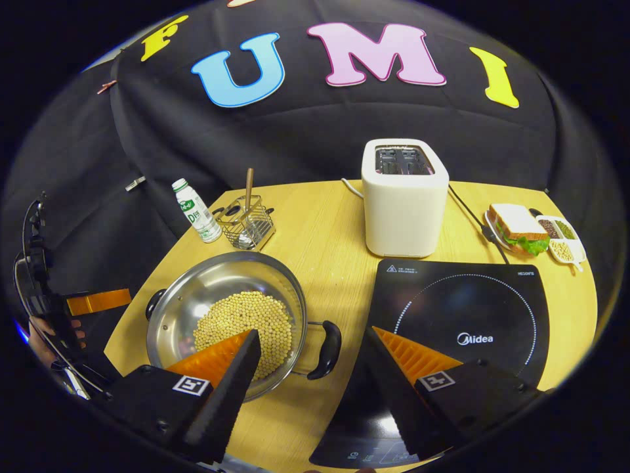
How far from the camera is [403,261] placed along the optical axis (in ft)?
0.98

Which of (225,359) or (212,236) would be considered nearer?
(225,359)

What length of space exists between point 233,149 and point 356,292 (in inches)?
27.69

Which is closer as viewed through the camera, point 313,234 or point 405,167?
point 405,167

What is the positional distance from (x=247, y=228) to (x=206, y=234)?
0.17 meters

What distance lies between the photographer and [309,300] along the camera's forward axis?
0.34 meters

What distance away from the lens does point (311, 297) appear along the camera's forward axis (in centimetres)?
34.5

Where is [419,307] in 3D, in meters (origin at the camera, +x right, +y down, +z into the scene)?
(0.133, 0.101, 0.230)

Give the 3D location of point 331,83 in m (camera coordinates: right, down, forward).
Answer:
(0.050, -0.508, 0.457)

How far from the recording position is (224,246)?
53.8 centimetres

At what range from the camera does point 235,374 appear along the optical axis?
0.08 metres

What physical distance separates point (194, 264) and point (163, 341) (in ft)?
0.98

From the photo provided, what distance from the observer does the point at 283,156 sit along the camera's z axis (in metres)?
0.71

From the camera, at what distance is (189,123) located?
577 millimetres

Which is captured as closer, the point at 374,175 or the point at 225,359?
the point at 225,359

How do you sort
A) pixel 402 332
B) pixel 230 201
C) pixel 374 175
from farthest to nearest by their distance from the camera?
pixel 230 201
pixel 374 175
pixel 402 332

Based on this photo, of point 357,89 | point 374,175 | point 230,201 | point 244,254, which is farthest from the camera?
point 230,201

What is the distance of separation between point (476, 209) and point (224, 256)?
55.6 centimetres

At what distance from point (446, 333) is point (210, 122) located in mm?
903

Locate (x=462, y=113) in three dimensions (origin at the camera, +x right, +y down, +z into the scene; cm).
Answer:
(45.3, -42.8, 41.4)

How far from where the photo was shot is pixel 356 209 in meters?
0.52

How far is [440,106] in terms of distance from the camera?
423mm

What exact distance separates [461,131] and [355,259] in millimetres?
577
